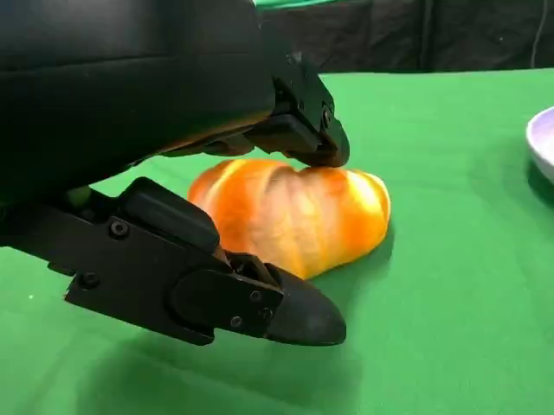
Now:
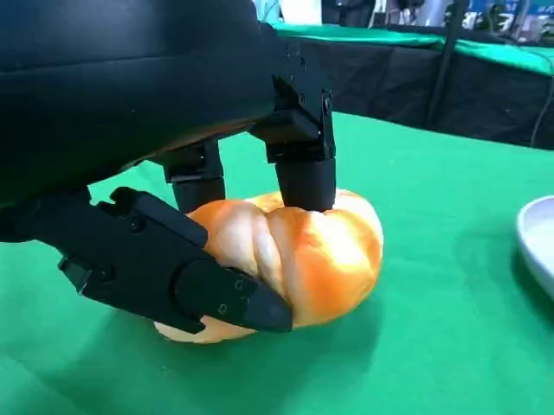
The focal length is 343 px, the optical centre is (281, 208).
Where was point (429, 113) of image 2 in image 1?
[422, 57]
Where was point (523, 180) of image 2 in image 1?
[526, 99]
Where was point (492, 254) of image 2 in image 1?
[505, 172]
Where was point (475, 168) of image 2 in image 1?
[476, 98]
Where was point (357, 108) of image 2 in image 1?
[347, 69]
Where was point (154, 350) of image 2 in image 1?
hidden
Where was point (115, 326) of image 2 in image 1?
hidden
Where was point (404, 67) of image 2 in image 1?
[388, 17]
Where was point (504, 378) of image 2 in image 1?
[532, 272]
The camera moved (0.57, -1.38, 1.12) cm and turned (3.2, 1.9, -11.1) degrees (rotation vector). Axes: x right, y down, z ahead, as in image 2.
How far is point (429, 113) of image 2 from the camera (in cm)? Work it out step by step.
Same point in image 1: (422, 57)
Lens distortion: small
Without the rotation = (422, 57) rotated by (-3.2, -1.9, 11.1) degrees = (430, 109)
Parallax in y = 109 - 113 = -4 px, too small to triangulate
Depth ≈ 84.2 cm
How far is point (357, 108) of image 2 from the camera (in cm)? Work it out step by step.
Same point in image 1: (347, 69)
Lens distortion: small
Without the rotation = (347, 69) rotated by (-3.2, -1.9, 11.1) degrees = (357, 105)
Parallax in y = 105 - 108 = -3 px, too small to triangulate
Depth ≈ 92.6 cm
